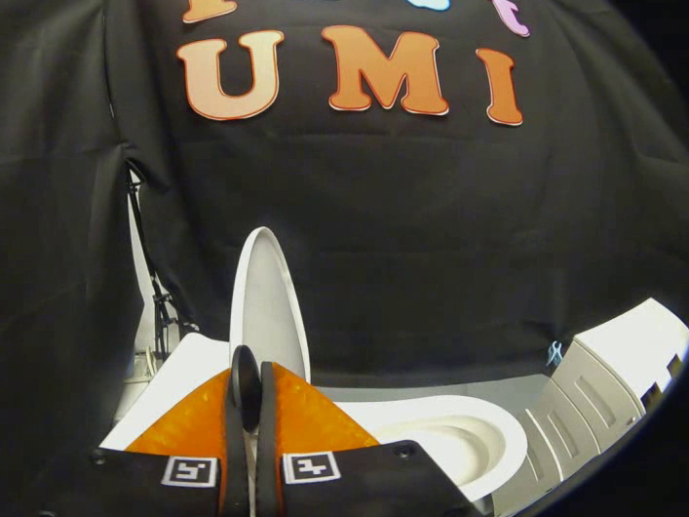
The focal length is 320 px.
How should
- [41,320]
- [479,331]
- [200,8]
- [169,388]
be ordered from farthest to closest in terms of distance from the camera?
[479,331] > [200,8] > [41,320] > [169,388]

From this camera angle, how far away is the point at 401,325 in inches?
46.18

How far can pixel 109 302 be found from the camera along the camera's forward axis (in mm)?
821

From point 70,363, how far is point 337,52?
1.359 meters

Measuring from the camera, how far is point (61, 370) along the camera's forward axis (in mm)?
579

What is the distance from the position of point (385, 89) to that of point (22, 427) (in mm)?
1536

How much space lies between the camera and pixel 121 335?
883 mm

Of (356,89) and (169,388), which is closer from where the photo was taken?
(169,388)

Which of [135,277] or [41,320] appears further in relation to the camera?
[135,277]

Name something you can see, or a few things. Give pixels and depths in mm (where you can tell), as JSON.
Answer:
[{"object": "raised lid", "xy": [266, 298]}, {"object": "bowl", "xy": [476, 434], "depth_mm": 538}]

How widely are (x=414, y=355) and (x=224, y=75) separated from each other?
1359mm

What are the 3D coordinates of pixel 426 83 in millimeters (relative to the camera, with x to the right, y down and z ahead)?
(306, -611, 853)

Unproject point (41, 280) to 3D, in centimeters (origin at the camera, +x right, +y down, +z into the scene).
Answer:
(-74.9, 8.1, 53.6)

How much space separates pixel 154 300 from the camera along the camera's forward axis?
109.5 centimetres

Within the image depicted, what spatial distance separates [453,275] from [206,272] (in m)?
0.936

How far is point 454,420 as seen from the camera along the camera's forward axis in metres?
0.557

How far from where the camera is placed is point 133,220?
38.03 inches

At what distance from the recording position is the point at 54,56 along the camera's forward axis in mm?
422
